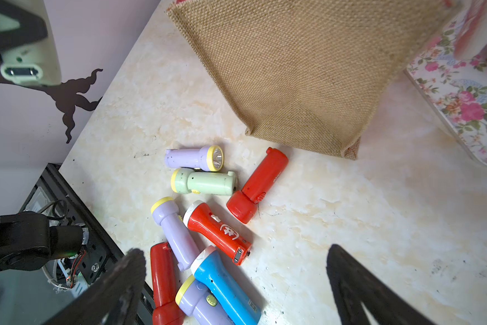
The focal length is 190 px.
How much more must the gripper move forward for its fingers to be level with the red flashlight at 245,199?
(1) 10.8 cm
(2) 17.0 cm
(2)
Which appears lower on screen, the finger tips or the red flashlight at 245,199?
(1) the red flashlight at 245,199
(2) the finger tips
(2)
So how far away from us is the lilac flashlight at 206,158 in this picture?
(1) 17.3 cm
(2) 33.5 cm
(2)
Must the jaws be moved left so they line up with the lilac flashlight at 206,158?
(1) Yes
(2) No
(1)
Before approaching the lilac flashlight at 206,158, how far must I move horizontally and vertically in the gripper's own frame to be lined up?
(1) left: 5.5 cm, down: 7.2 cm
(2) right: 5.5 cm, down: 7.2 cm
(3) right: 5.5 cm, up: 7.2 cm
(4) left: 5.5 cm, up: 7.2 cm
(1)
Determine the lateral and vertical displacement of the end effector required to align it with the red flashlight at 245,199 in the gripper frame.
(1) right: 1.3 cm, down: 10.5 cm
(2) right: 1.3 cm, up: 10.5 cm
(1)
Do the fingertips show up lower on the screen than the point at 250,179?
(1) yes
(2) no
(1)
